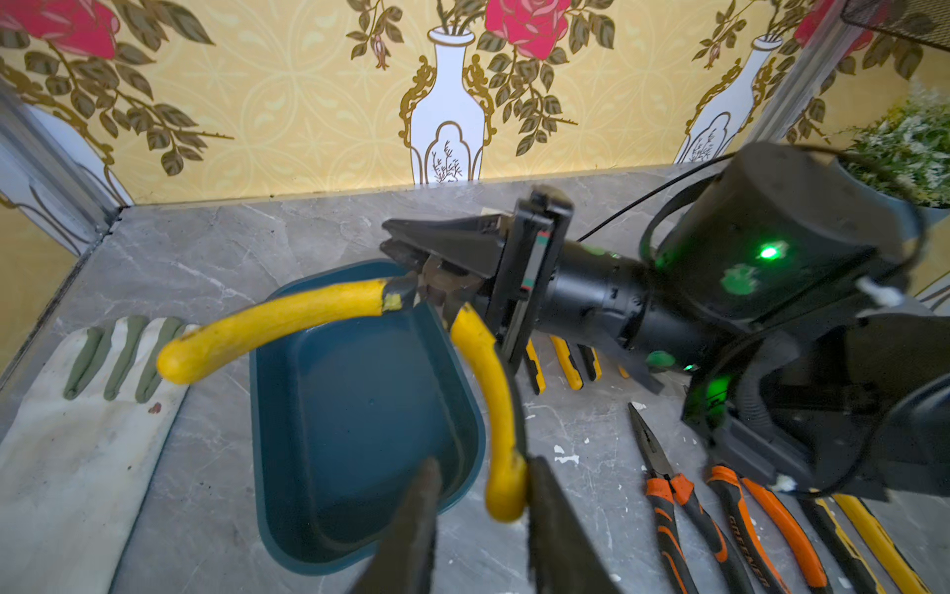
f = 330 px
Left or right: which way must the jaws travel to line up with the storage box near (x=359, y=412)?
left
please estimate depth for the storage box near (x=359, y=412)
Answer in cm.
Estimated at 32.6 centimetres.
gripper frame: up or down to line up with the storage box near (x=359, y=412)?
It's down.
